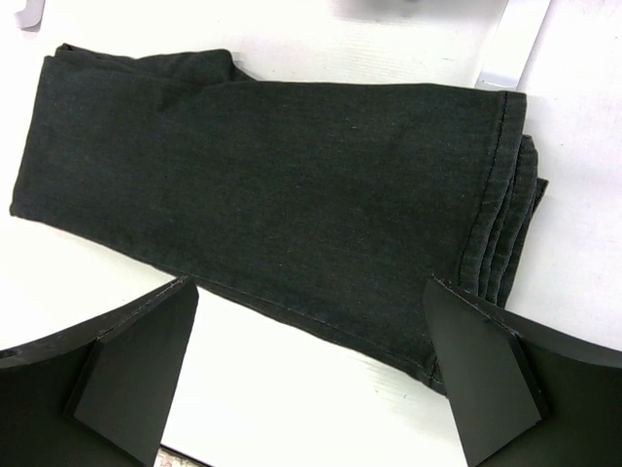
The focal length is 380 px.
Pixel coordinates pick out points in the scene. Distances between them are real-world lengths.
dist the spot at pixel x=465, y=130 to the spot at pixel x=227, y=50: 236 mm
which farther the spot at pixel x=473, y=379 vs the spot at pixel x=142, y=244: the spot at pixel x=142, y=244
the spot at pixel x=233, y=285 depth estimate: 328 mm
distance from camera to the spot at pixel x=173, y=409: 361 mm
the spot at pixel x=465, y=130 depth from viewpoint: 267 mm
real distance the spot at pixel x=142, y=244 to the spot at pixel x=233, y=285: 98 mm
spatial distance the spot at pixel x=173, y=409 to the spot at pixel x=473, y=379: 335 mm
